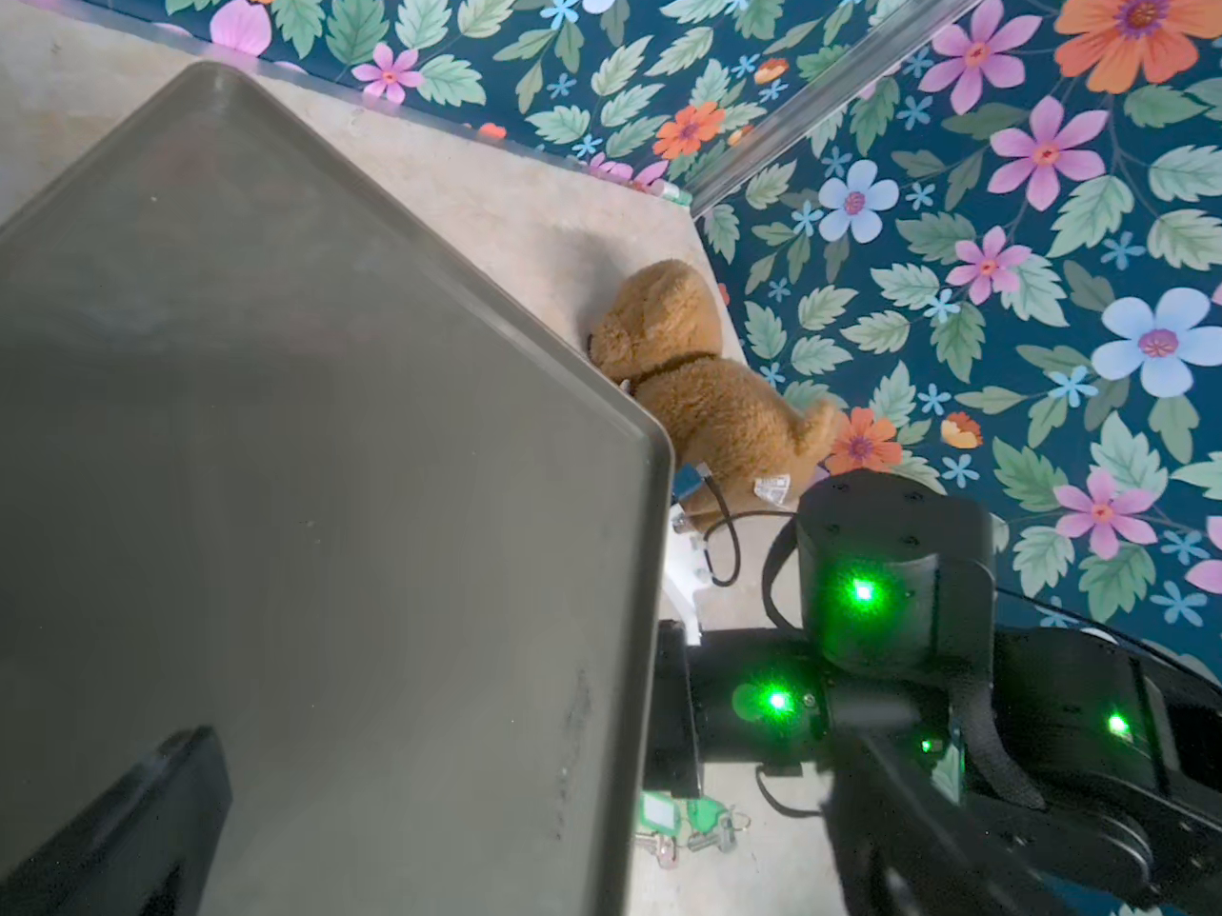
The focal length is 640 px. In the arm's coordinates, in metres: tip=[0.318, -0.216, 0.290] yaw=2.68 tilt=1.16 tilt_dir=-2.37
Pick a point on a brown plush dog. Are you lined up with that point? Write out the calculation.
Brown plush dog: at (731, 423)
Spot straight below the gripper: (342, 788)
Error right in the picture ≈ 0.316 m
Error up in the picture ≈ 0.248 m
Picture right, in the arm's axes = (cos(yaw), sin(yaw)) = (cos(2.68), sin(2.68)) = (-0.895, 0.445)
Picture up, in the arm's axes = (-sin(yaw), cos(yaw)) = (-0.445, -0.895)
Move = error right * picture right + error up * picture up = 0.316 * (-0.895, 0.445) + 0.248 * (-0.445, -0.895) = (-0.393, -0.081) m
Goal = tip + move = (0.318, -0.216) + (-0.393, -0.081) = (-0.075, -0.297) m
Length of the move = sqrt((-0.393)^2 + (-0.081)^2) = 0.401 m
Lined up (within 0.02 m)? 0.401 >= 0.02, so no
